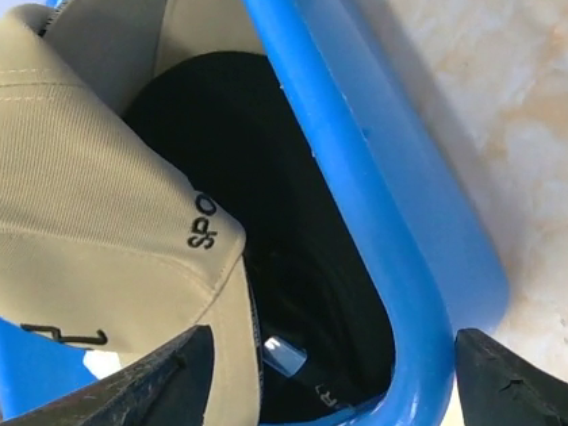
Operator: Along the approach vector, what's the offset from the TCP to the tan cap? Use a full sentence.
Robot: In the gripper's forward direction, the gap from the tips to the tan cap measures 66 mm.
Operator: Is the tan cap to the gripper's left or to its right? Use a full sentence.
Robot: Horizontally, the tan cap is offset from the gripper to the left.
